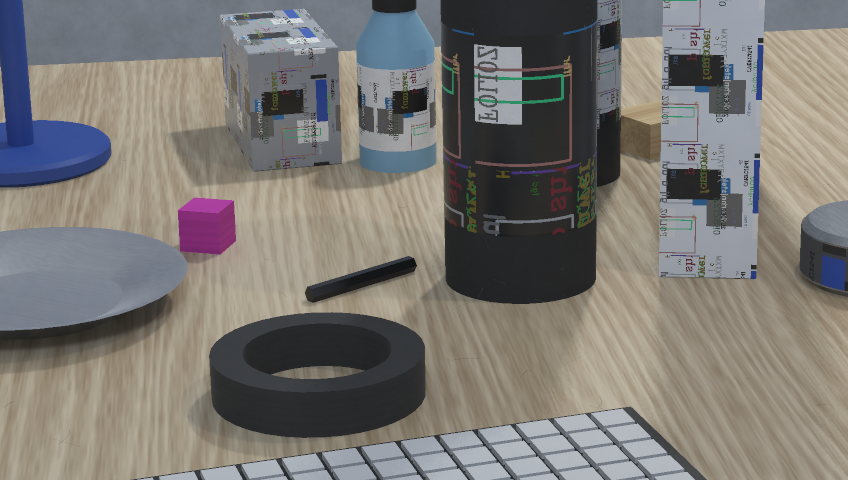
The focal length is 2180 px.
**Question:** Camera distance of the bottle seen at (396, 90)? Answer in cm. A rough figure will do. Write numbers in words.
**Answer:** one hundred forty-six centimetres

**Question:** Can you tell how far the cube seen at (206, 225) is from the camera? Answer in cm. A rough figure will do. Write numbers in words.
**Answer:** one hundred thirty-two centimetres

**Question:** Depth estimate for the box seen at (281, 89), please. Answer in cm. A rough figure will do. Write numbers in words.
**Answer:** one hundred forty-seven centimetres

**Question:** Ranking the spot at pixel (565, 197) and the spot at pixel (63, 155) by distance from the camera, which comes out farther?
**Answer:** the spot at pixel (63, 155)

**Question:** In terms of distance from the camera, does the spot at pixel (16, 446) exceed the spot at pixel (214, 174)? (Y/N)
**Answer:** N

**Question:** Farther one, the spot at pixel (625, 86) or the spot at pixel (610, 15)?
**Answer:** the spot at pixel (625, 86)

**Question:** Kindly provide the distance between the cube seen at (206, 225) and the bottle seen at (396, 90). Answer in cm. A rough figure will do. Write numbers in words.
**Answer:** twenty centimetres

